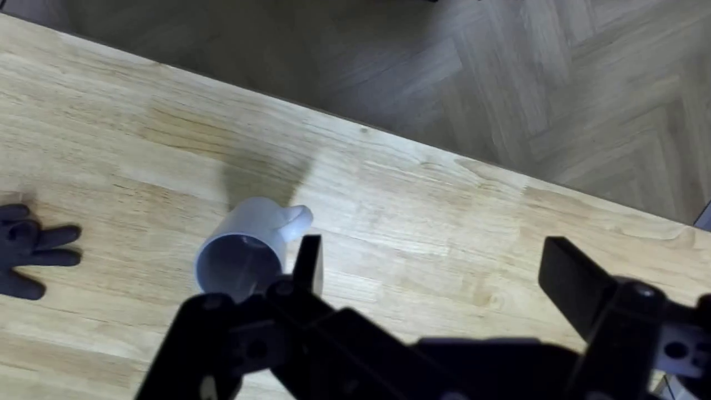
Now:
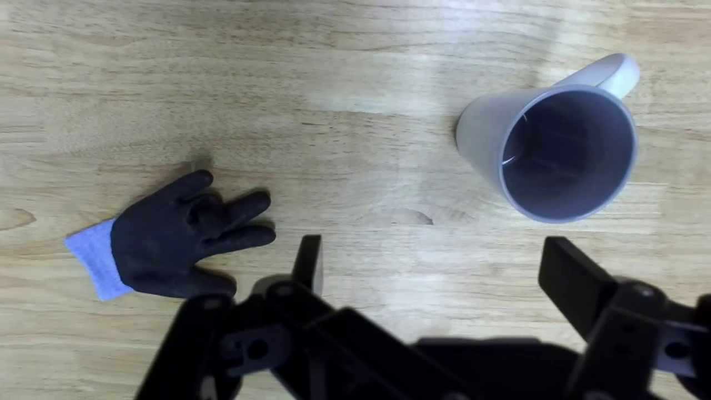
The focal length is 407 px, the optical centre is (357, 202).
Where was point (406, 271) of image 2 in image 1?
hidden
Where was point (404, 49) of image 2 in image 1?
[199, 152]
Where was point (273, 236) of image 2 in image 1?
[80, 260]
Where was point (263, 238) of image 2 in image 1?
[70, 260]
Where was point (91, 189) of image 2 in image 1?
out of view
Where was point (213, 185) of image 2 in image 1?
[36, 214]
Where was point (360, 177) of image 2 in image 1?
[155, 231]
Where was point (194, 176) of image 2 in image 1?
[13, 208]
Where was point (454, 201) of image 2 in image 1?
hidden
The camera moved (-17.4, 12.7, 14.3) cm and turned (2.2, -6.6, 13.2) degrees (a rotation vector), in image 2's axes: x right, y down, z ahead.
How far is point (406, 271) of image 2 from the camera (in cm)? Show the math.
Match in image 1: hidden, so can't triangulate
Estimated depth ≈ 40.3 cm
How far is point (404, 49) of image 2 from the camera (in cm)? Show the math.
Match in image 1: (199, 152)
Lens distortion: small
With the camera's turn undone = (199, 152) rotated by (-2.2, 6.6, -13.2) degrees = (246, 200)
Parallax in x = 246 - 404 = -158 px
Pixels from centre = 246 - 357 = -111 px
Depth = (focal length · move right - pixels from centre · move ahead) / parallax = (407 · (-17.4) - (-111) · 14.3) / (-158) = (-7081.8 - (-1587.3)) / (-158) = -5494.5 / (-158) = 34.8 cm
